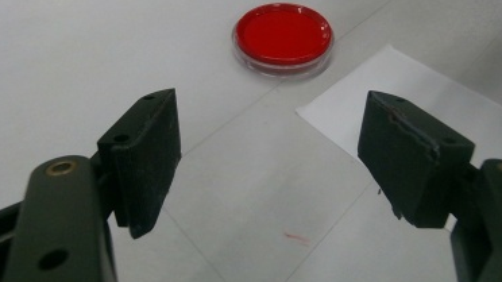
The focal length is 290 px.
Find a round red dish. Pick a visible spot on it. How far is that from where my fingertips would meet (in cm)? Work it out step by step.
Where the fingertips would meet: at (264, 125), depth ~ 10.8 cm
Round red dish: at (284, 33), depth ~ 23.3 cm
Ahead = object depth - fingertip depth = 23.3 - 10.8 = 12.5 cm
Right of the fingertips ~ 2.1 cm
Down from the fingertips ~ -7.9 cm
Total distance = sqrt(ahead**2 + right**2 + down**2) = sqrt(12.5**2 + 2.1**2 + (-7.9)**2) = 14.9 cm
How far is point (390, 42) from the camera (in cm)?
24.4
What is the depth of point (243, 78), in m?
0.222
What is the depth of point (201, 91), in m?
0.215
